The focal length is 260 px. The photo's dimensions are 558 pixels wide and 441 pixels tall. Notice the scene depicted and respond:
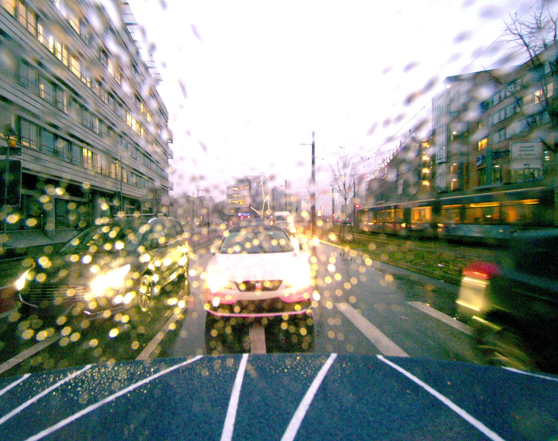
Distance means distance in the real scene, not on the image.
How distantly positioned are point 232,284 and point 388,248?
12942 mm

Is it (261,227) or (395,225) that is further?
(395,225)

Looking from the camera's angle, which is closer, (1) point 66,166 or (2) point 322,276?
(2) point 322,276

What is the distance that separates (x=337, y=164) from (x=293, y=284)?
13880 millimetres

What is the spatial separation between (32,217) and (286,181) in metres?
43.7

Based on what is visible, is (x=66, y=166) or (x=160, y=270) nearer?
(x=160, y=270)

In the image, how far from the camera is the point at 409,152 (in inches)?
2963

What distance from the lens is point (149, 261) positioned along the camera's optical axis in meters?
4.80

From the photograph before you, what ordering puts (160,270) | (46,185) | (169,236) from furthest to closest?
(46,185)
(169,236)
(160,270)

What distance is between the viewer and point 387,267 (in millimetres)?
9017

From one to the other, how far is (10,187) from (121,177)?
1570 centimetres

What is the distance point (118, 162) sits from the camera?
81.3ft

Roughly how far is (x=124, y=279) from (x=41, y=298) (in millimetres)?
1051

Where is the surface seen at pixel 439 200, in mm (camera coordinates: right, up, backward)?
(10692, 1349, -19320)

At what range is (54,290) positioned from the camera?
3.22 m

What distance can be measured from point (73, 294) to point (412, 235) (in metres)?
23.2

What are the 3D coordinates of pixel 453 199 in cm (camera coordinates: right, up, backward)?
(1080, 130, -1807)

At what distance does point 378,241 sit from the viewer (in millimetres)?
20426

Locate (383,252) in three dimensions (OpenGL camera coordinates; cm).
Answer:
(462, -146, -1260)

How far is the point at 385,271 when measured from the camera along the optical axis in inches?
331

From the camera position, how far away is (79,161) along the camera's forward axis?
712 inches

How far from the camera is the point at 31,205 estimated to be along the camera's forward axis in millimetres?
14753

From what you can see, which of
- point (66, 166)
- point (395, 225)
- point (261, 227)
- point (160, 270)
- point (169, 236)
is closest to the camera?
point (160, 270)
